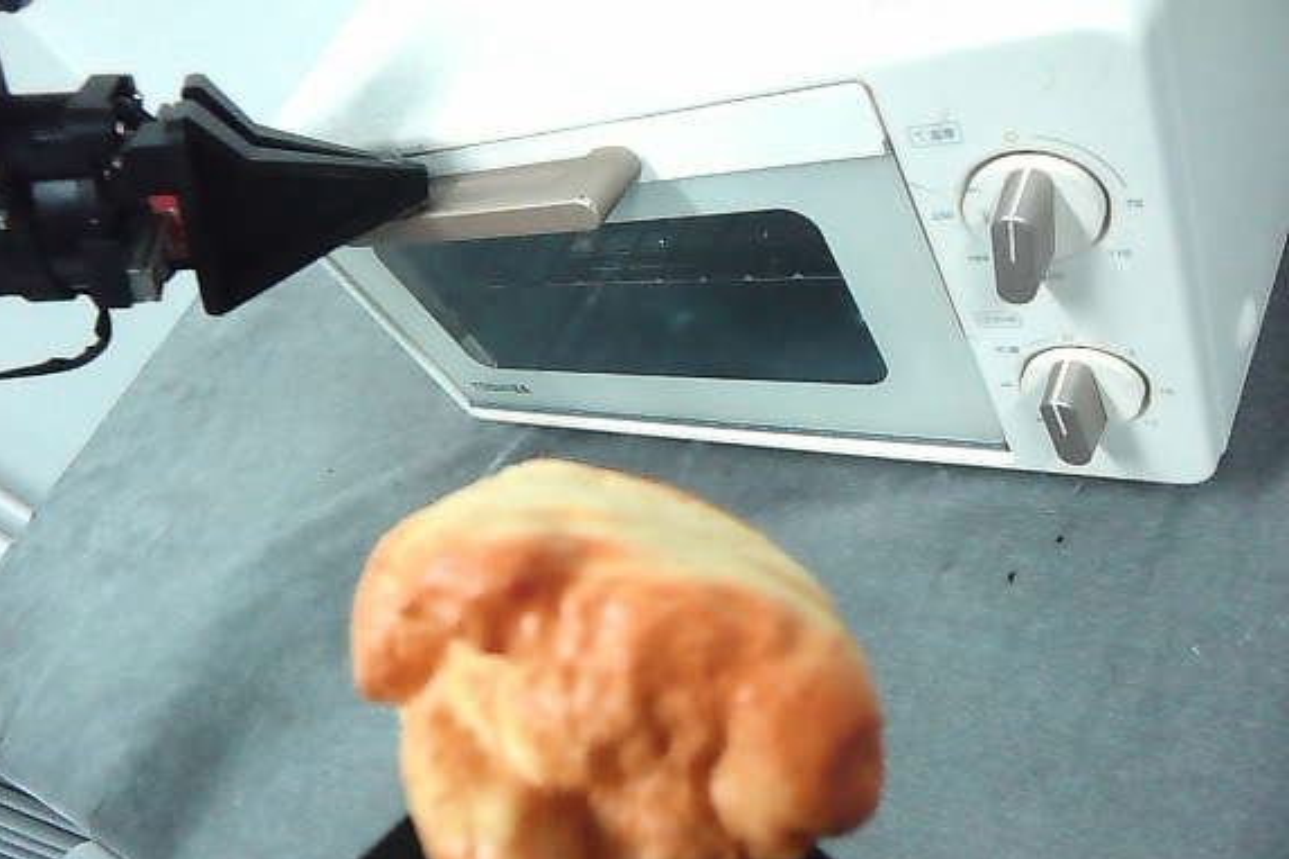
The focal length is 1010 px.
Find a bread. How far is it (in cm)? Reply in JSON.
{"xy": [615, 718], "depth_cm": 7.9}
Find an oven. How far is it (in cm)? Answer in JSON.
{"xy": [750, 68], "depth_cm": 27.3}
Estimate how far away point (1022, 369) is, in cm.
32.2
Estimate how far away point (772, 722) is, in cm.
8.0
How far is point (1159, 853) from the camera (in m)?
0.308
